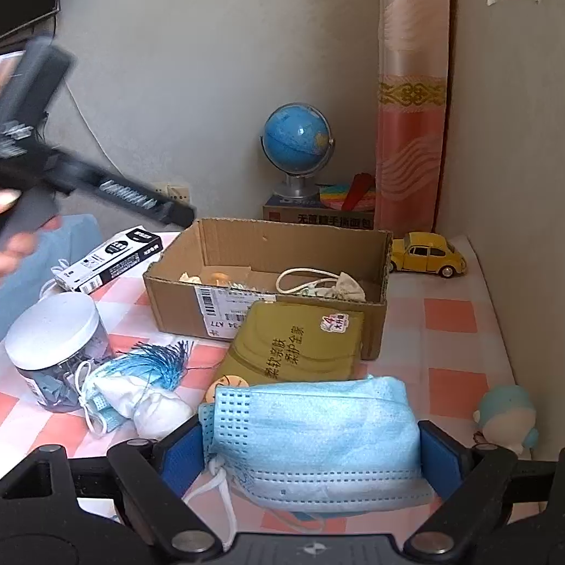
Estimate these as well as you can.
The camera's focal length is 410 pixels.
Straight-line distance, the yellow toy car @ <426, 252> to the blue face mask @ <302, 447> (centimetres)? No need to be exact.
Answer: 40 cm.
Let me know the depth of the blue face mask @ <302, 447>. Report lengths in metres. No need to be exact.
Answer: 0.12 m.
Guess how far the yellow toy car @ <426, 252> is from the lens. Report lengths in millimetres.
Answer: 472 mm.
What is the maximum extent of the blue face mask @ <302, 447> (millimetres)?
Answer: 68 mm.
